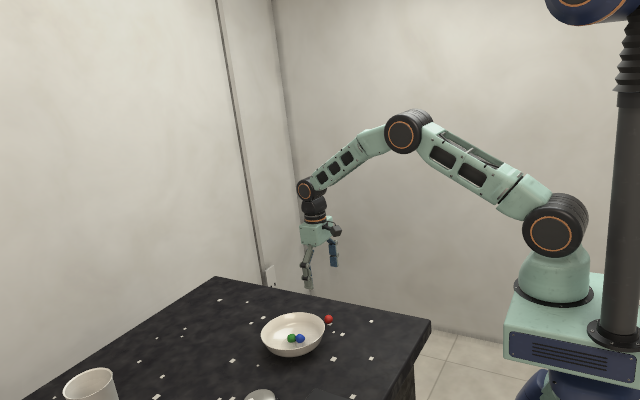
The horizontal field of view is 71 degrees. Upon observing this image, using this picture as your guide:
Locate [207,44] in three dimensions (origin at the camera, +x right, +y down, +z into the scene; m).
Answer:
(-0.514, -0.711, 2.038)

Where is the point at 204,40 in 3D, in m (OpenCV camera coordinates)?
(-0.524, -0.723, 2.021)

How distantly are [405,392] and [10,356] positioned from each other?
124.1 cm

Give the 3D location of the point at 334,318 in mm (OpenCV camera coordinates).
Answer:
(47, 385, 1447)

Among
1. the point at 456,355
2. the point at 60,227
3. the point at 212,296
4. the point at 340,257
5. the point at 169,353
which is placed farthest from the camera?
the point at 340,257

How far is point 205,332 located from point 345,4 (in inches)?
65.51

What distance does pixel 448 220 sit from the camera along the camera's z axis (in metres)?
2.281

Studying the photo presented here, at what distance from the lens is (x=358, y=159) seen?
3.593 feet

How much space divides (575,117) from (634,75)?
1385 millimetres

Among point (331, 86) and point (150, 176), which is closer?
point (150, 176)

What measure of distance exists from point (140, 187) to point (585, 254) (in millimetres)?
1541

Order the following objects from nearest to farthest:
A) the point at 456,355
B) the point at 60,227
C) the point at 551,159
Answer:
the point at 60,227, the point at 551,159, the point at 456,355

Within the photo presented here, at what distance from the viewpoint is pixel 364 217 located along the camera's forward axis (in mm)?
2534

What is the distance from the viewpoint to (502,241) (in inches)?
85.50

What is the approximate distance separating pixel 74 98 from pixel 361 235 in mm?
1608

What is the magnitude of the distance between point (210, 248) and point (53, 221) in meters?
0.753

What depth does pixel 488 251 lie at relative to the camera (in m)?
2.224

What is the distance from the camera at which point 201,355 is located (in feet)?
4.383

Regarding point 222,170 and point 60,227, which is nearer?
point 60,227

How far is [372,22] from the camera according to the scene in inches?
85.15

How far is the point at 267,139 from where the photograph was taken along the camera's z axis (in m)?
2.455

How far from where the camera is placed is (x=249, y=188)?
2328mm

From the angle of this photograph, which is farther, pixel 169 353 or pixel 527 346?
pixel 169 353
